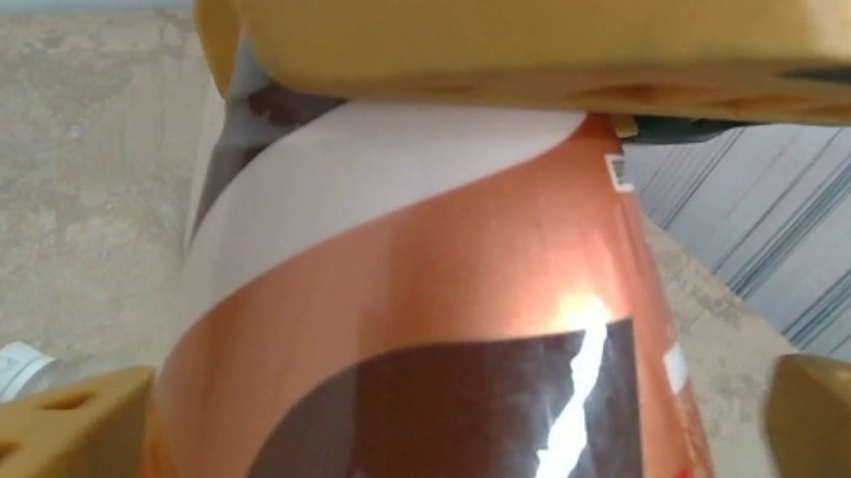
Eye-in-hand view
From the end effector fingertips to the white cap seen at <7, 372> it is 0.297 m.
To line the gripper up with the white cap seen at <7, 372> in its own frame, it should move 0.206 m left and 0.151 m down.
